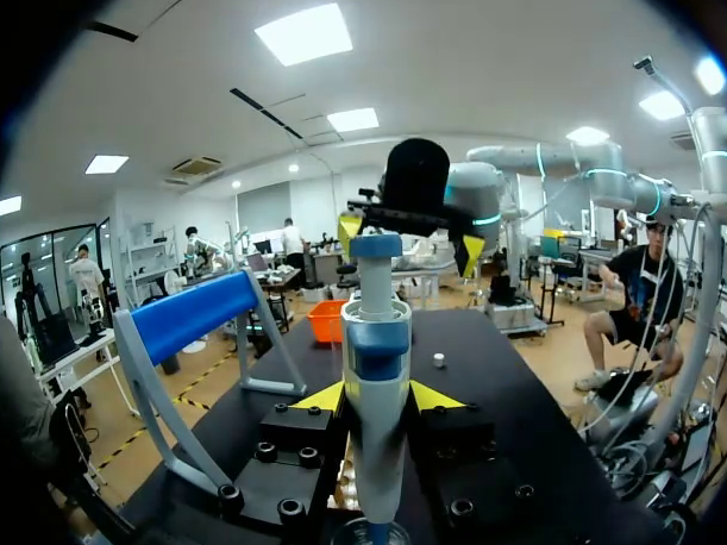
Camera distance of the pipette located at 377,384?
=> 0.09 meters
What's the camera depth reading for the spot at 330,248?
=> 4.67 meters
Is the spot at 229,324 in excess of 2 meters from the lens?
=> Yes
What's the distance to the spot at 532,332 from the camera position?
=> 2.10 meters
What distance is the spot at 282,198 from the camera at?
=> 5.63 meters
